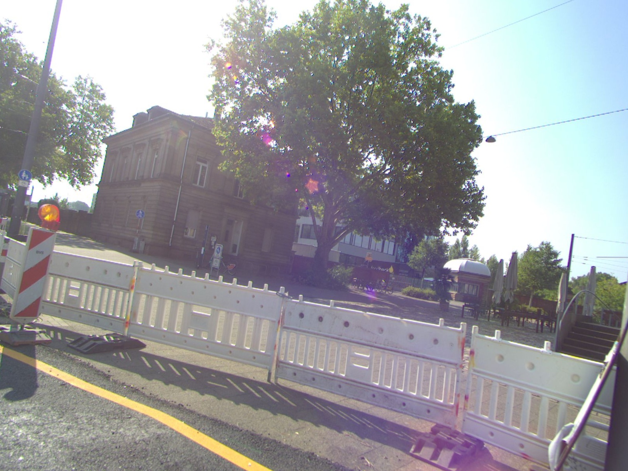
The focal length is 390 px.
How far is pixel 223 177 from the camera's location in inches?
1233

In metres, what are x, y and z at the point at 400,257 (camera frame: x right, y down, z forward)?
(16.57, 4.12, 73.29)

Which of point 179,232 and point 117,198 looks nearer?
point 179,232

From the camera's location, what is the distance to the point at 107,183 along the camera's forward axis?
121ft

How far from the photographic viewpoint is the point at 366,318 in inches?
475

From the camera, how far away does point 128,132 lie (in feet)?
113

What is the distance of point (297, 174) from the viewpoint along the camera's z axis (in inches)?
885

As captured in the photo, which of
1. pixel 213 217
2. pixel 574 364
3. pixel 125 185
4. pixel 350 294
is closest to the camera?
pixel 574 364

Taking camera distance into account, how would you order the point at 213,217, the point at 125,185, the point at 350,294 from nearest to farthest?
the point at 350,294
the point at 213,217
the point at 125,185

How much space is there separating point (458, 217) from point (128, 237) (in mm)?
24928

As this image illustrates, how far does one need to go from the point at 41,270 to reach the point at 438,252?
38.1 m

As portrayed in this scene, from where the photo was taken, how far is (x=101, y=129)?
4192 cm

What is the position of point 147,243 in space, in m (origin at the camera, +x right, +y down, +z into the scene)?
(-11.89, 0.56, 28.10)

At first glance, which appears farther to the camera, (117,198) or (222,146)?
(117,198)

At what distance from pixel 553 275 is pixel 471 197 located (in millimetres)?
19828

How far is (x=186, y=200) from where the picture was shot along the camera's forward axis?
2928 cm

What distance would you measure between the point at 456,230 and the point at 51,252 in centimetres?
2576

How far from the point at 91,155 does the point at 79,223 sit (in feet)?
24.3

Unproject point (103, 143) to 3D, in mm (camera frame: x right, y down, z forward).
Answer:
(-23278, -9744, 43755)

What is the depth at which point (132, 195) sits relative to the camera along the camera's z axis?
32.0 metres

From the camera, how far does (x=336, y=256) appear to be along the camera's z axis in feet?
138

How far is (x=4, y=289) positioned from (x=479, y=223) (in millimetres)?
25362

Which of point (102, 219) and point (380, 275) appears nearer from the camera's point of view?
point (102, 219)
